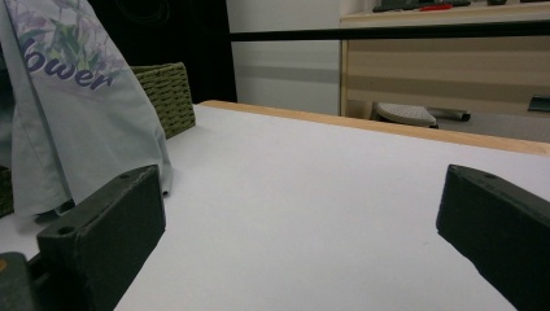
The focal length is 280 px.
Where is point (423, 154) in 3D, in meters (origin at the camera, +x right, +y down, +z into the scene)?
(0.202, -0.002, 0.377)

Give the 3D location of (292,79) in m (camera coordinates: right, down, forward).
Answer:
(0.114, -0.467, 1.714)

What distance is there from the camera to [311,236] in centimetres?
26.0

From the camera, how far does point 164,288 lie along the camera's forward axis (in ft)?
0.731

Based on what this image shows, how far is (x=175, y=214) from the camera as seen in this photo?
30.7 centimetres

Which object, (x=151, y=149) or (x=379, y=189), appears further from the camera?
(x=151, y=149)

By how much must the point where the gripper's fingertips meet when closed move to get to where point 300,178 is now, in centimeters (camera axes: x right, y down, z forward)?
(2.4, 1.9, 23.8)

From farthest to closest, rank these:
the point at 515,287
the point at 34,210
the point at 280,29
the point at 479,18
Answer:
the point at 280,29 → the point at 479,18 → the point at 34,210 → the point at 515,287

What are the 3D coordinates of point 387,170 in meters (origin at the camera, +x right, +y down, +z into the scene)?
(0.141, 0.018, 0.350)

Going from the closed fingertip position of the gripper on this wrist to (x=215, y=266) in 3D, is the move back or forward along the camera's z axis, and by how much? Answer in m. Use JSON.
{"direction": "forward", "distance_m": 0.126}

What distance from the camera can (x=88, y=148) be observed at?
306 millimetres

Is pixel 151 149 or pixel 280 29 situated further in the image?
pixel 280 29

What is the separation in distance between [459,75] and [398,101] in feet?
0.960

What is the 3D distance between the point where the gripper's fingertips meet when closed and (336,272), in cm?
14.5

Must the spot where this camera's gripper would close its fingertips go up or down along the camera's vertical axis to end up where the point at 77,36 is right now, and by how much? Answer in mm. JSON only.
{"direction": "up", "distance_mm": 134}

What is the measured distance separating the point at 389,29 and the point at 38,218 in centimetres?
117.1

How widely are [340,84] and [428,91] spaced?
451mm

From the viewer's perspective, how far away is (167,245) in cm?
26.5

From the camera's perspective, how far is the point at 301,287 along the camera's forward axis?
214mm

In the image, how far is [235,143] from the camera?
0.460m

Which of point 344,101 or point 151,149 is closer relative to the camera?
point 151,149

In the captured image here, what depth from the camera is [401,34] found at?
1.053 meters

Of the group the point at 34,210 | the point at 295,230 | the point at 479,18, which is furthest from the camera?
the point at 479,18

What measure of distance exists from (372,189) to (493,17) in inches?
48.31

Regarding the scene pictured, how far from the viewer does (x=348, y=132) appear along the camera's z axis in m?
0.457

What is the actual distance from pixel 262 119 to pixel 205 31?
1.222 m

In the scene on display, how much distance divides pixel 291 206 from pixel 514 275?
0.781 feet
